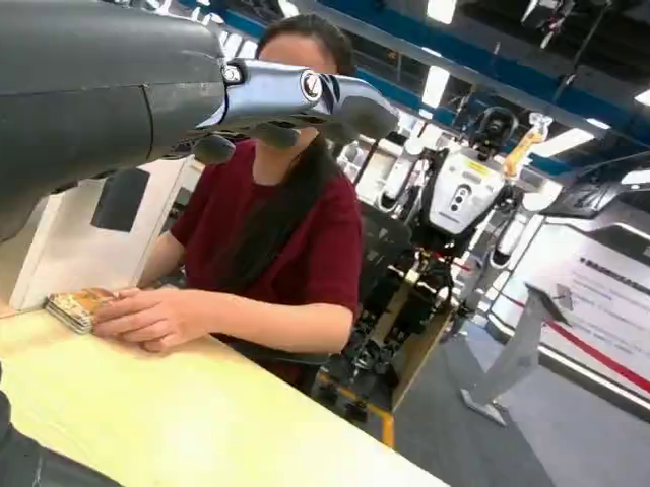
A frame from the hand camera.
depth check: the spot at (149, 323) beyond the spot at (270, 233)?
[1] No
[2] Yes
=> 1
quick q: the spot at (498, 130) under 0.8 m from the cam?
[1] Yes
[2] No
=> 2
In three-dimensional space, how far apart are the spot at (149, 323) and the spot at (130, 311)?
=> 0.025 m
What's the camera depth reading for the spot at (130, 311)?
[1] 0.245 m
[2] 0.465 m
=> 2
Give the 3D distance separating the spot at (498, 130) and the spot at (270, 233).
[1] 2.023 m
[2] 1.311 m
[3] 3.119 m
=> 2
